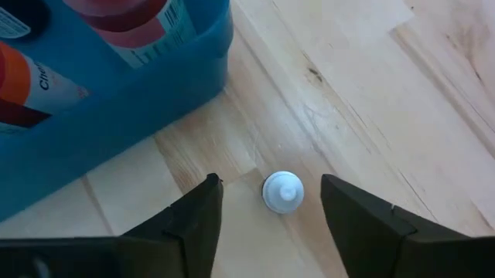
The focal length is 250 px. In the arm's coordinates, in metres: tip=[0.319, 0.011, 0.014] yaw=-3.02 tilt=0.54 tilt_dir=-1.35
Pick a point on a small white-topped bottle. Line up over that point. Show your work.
Small white-topped bottle: pixel (282, 192)
Where the gripper would land: (272, 183)
Error right in the picture: about 0.004 m
Error up in the picture: about -0.003 m
Picture right, in the arm's axes = (cos(yaw), sin(yaw)) = (cos(-3.02), sin(-3.02)) = (-0.993, -0.121)
Picture up, in the arm's axes = (-sin(yaw), cos(yaw)) = (0.121, -0.993)
Move = error right * picture right + error up * picture up = 0.004 * (-0.993, -0.121) + (-0.003) * (0.121, -0.993) = (-0.004, 0.002) m
Goal = tip + move = (0.319, 0.011) + (-0.004, 0.002) = (0.315, 0.013) m
Distance to move = sqrt((-0.004)^2 + 0.002^2) = 0.004 m
Lined up before the move (within 0.02 m)? 0.004 < 0.02, so yes
